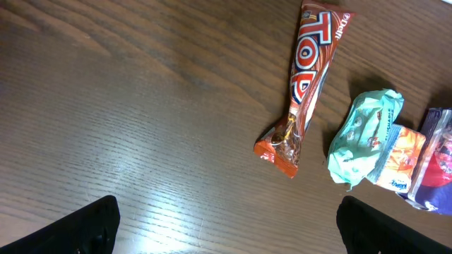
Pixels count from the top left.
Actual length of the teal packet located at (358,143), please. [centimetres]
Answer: Around 11.1 cm, longest side.
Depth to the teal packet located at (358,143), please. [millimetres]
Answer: 242 mm or so.
